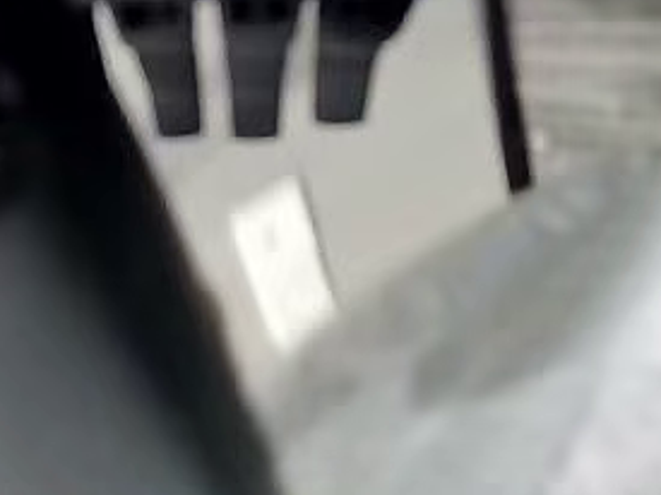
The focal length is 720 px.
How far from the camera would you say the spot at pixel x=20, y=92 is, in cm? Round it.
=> 6
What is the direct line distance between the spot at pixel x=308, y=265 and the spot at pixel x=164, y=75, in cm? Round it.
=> 61
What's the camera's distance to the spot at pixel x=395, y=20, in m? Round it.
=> 0.12
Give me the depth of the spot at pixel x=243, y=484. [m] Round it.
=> 0.10
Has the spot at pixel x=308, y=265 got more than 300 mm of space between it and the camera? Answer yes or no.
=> yes
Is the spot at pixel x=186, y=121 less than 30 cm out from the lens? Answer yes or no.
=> yes
